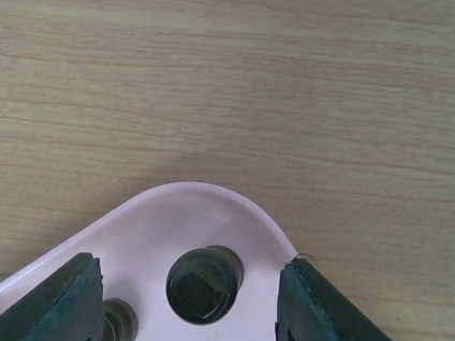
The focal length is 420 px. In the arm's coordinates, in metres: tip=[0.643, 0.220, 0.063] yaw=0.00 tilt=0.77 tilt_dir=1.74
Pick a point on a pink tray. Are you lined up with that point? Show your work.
Pink tray: pixel (171, 219)
Where the gripper would land if it went straight down: (215, 276)
Offset right in the image ≈ -0.014 m
Offset up in the image ≈ 0.018 m
Image right, in the arm's axes = (cos(yaw), sin(yaw)) = (cos(0.00), sin(0.00)) = (1.000, 0.000)
Image up, in the arm's axes = (-sin(yaw), cos(yaw)) = (0.000, 1.000)
Move = offset right × image right + offset up × image up = -0.014 × (1.000, 0.000) + 0.018 × (0.000, 1.000) = (-0.014, 0.018) m
Goal = tip + move = (0.643, 0.220) + (-0.014, 0.018) = (0.629, 0.238) m
Length of the move = √((-0.014)² + 0.018²) = 0.023 m
Lined up (within 0.02 m)? 0.023 ≥ 0.02, so no
